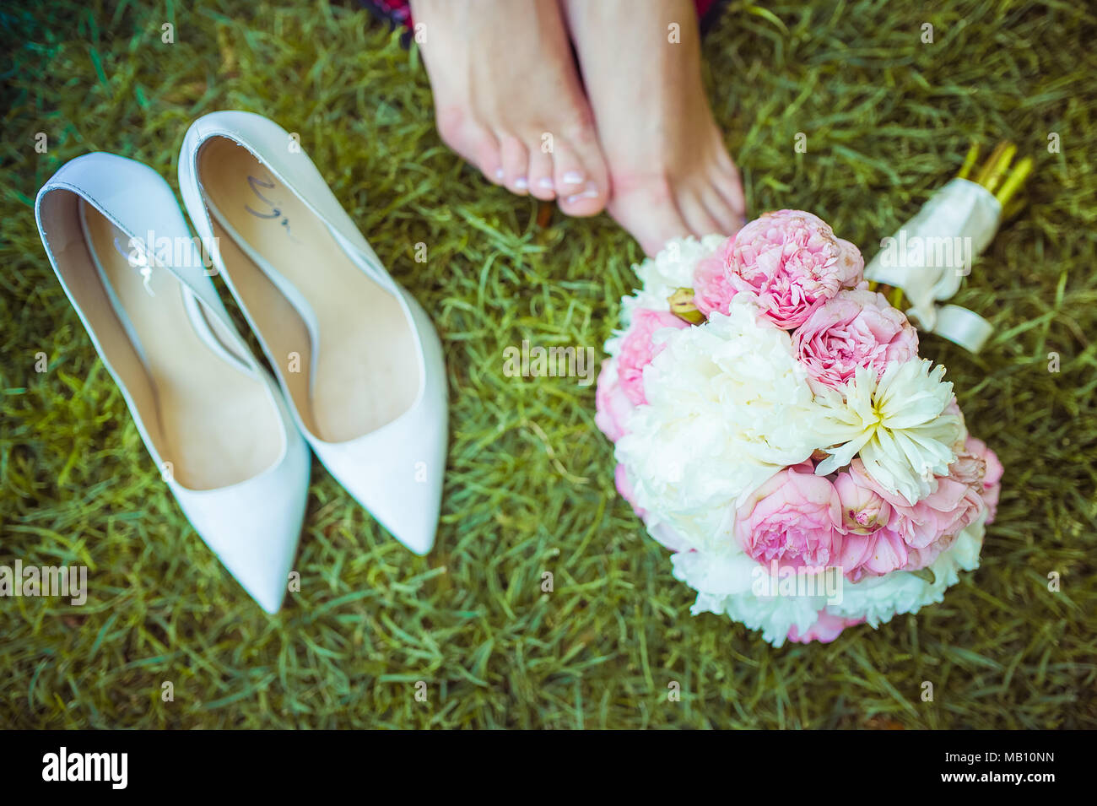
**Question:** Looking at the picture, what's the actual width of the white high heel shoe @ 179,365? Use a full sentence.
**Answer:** The white high heel shoe @ 179,365 has a width of 2.8 inches.

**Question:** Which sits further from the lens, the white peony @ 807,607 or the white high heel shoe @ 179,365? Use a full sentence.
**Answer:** Depth comparison of the white high heel shoe @ 179,365 and the white peony @ 807,607: the farther is the white high heel shoe.

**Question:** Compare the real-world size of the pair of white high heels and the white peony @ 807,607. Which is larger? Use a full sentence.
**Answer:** Setting the pair of white high heels against the white peony @ 807,607, the bigger one is the pair of white high heels.

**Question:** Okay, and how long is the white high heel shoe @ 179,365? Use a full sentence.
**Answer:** The longest side of the white high heel shoe @ 179,365 is approximately 10.3 inches.

